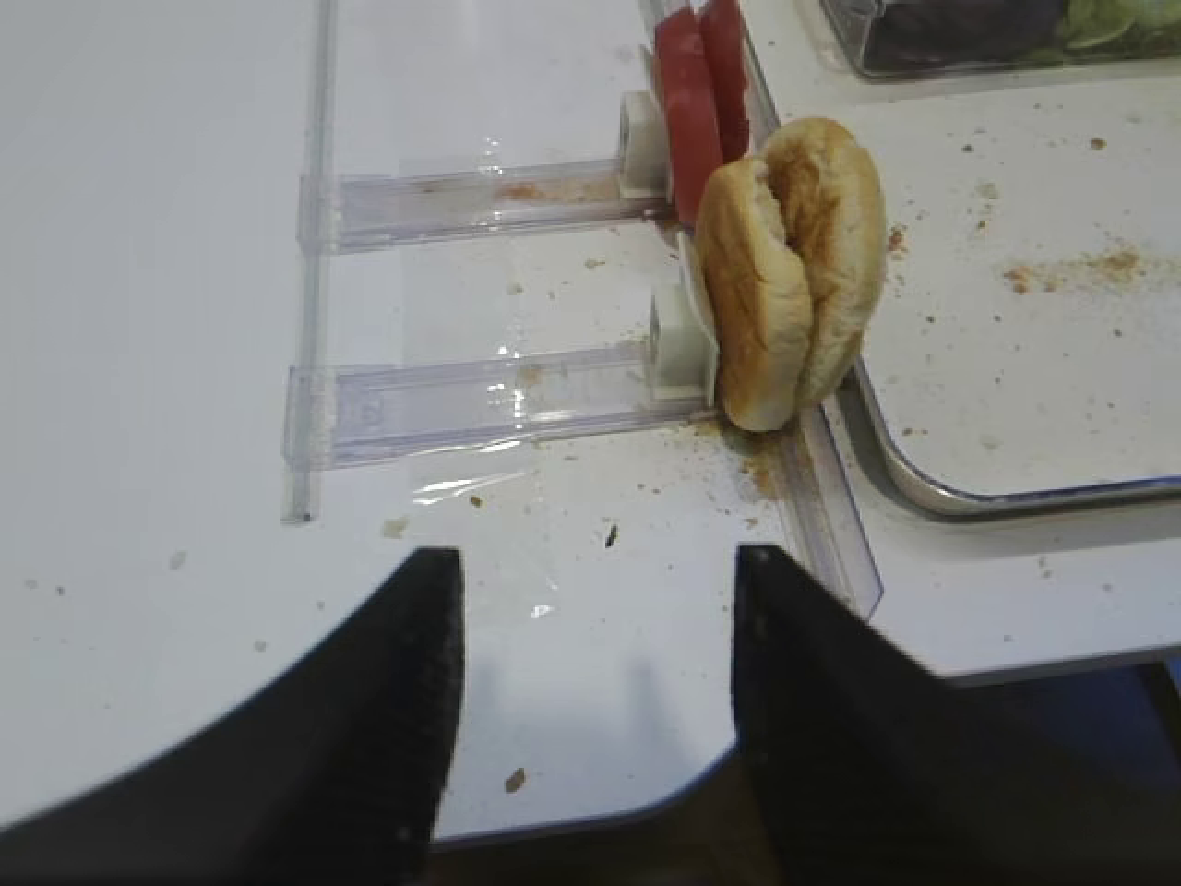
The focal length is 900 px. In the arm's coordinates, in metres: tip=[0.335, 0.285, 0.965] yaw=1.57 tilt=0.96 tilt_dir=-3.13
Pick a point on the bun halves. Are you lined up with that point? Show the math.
Bun halves: at (785, 277)
Where the gripper would land, going straight down: (601, 817)
Error right in the image ≈ 0.054 m
Error up in the image ≈ 0.127 m
Image right, in the arm's axes = (cos(yaw), sin(yaw)) = (cos(1.57), sin(1.57)) = (0.001, 1.000)
Image up, in the arm's axes = (-sin(yaw), cos(yaw)) = (-1.000, 0.001)
Move = error right × image right + error up × image up = 0.054 × (0.001, 1.000) + 0.127 × (-1.000, 0.001) = (-0.127, 0.054) m
Target = tip + move = (0.335, 0.285) + (-0.127, 0.054) = (0.208, 0.339) m
Length of the move = √((-0.127)² + 0.054²) = 0.138 m
Lined up (within 0.02 m)? 0.138 ≥ 0.02, so no
